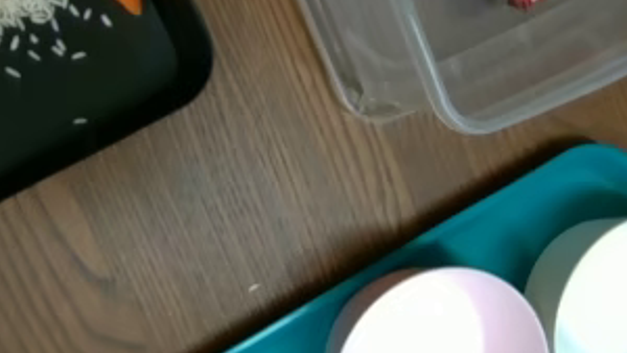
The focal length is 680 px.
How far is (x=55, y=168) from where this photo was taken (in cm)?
31.3

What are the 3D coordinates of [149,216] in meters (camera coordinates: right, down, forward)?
(-0.082, 0.020, 0.333)

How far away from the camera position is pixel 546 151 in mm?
404

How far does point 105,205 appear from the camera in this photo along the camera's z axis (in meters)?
0.325

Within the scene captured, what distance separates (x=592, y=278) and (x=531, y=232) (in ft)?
0.149

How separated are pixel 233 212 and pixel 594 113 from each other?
22.5cm

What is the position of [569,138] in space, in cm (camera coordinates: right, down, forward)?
(15.0, -2.2, 40.9)

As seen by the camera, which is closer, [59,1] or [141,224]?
[59,1]

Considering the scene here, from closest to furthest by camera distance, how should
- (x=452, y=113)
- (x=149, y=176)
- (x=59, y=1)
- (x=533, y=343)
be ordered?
1. (x=452, y=113)
2. (x=59, y=1)
3. (x=149, y=176)
4. (x=533, y=343)

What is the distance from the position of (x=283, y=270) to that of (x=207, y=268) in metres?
0.040

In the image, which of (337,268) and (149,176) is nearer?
(149,176)

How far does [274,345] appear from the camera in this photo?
0.359 metres

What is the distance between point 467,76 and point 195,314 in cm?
19.4

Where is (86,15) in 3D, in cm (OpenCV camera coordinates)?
(-10.6, -7.5, 30.8)

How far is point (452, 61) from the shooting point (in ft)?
1.221

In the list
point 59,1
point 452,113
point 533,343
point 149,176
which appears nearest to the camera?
point 452,113

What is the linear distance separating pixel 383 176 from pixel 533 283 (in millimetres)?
105

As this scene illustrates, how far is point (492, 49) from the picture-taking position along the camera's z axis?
37.9 centimetres

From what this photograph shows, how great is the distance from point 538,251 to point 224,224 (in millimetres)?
186

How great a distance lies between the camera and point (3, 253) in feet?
1.024

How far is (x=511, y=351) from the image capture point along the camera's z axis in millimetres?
371

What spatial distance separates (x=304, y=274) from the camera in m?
0.364

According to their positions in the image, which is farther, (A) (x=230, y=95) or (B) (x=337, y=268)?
(B) (x=337, y=268)
